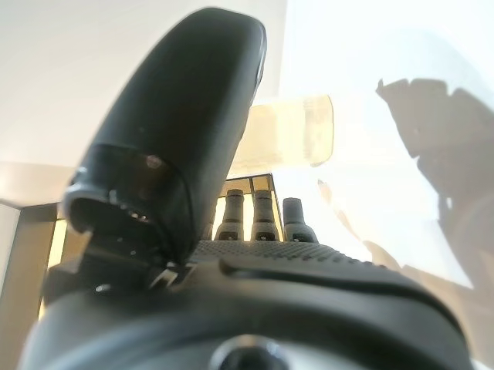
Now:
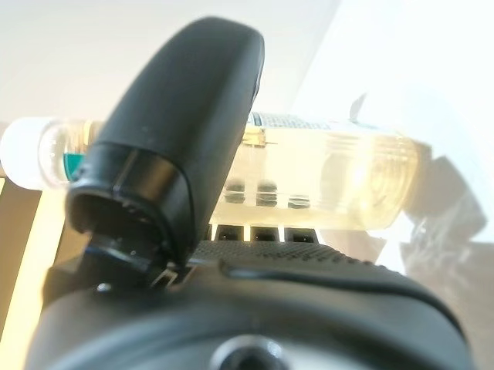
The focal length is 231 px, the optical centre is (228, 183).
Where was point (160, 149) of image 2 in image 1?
moved
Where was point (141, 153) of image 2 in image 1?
on the gripper
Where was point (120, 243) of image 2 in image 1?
on the gripper
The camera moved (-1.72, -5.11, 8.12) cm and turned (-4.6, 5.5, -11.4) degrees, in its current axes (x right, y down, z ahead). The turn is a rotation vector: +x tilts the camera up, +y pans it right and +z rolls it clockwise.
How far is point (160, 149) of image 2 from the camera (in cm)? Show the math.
Match in image 1: it moved, so can't triangulate
Depth ≈ 5.2 cm
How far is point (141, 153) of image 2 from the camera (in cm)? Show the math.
Match in image 1: it moves with the camera, so can't triangulate
Depth ≈ 5.1 cm
